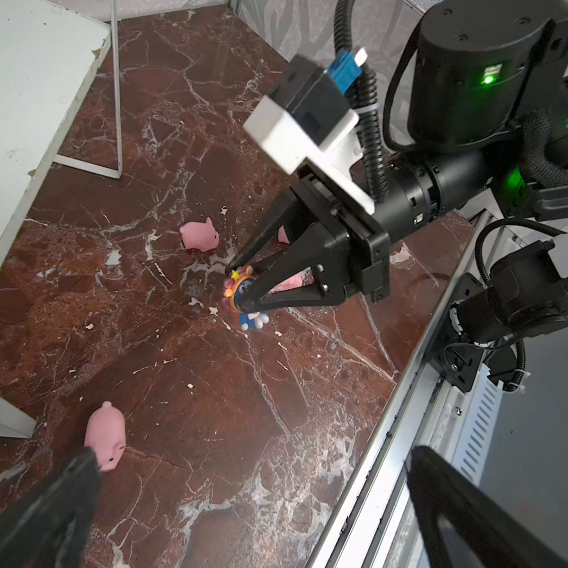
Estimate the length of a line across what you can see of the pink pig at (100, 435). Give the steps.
True size ~ 3.1 cm
Endpoints: (85, 433), (125, 439)
Size in pixels = sqrt((125 - 85)**2 + (439 - 433)**2) = 40 px
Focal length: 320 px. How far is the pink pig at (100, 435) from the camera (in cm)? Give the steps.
Depth = focal length * true size / size in pixels = 320 * 3.1 / 40 = 24.8 cm
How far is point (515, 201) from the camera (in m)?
0.21
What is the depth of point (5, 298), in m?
0.31
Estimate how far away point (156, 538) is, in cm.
26.2
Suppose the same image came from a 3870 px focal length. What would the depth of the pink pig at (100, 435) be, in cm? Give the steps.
Depth = focal length * true size / size in pixels = 3870 * 3.1 / 40 = 299.9 cm
